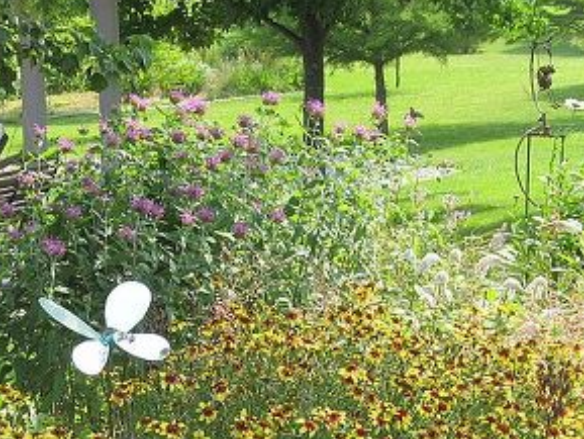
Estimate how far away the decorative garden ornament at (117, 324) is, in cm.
430.1
